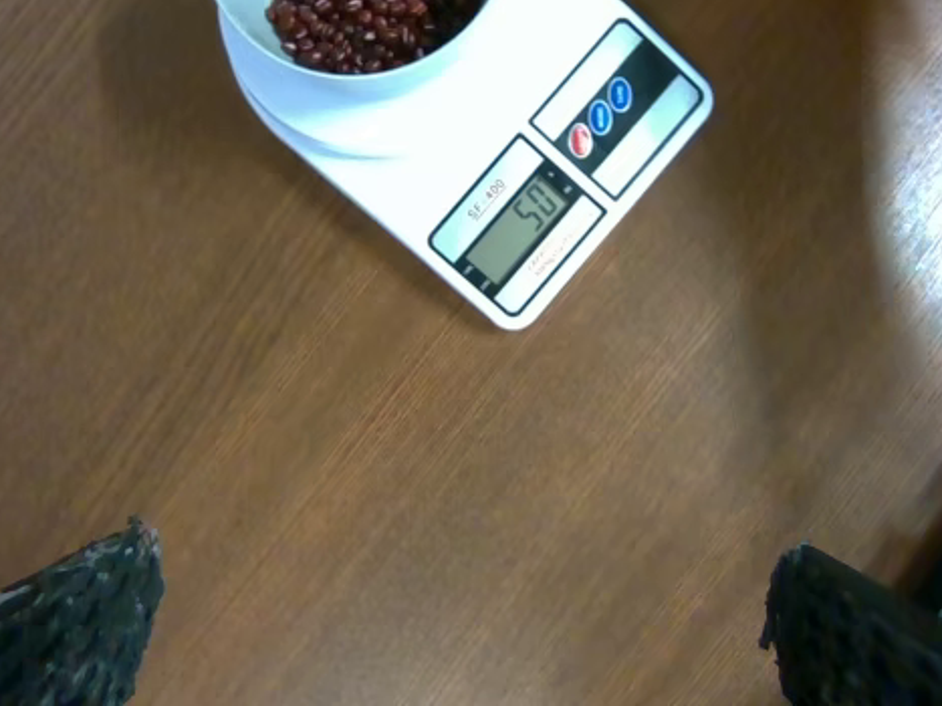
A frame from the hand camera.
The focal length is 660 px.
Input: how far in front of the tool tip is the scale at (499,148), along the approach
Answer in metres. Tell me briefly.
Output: Around 0.242 m forward.
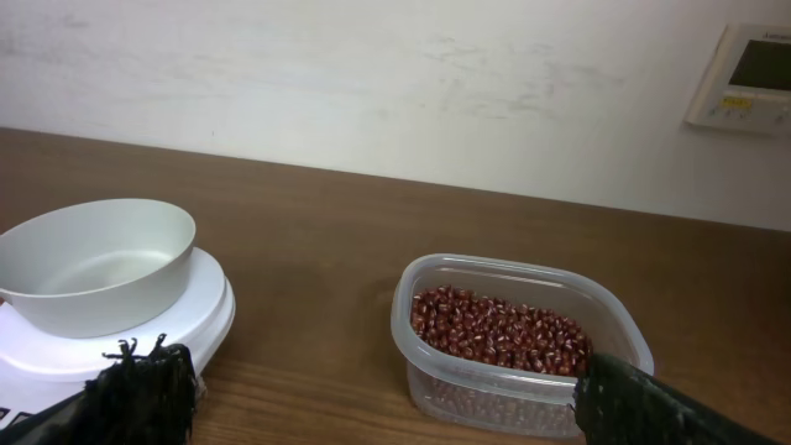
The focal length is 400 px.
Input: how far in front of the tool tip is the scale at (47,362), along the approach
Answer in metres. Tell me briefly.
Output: Around 0.111 m forward.
